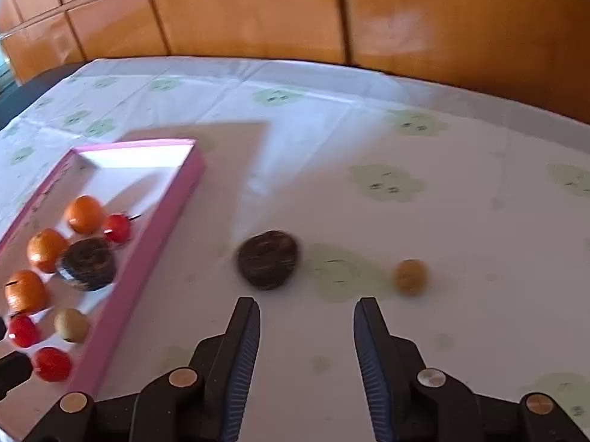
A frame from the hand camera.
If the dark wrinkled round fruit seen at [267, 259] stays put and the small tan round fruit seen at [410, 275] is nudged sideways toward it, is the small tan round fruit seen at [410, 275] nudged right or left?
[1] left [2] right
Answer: 1
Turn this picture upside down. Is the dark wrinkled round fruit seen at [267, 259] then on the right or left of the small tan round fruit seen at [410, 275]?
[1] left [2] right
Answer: 2
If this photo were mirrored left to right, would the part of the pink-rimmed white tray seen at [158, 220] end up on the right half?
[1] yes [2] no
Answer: 1
